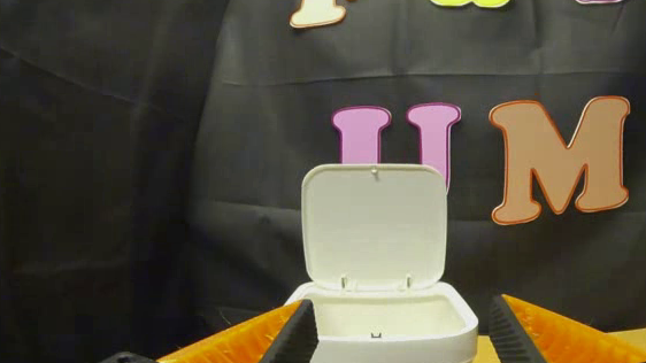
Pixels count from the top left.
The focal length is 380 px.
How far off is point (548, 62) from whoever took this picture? 66.4 cm, roughly.
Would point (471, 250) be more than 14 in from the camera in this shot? yes
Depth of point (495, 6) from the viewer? Somewhere near 71.3 cm.
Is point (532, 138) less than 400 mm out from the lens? no
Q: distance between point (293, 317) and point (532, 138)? Around 73.8 cm.
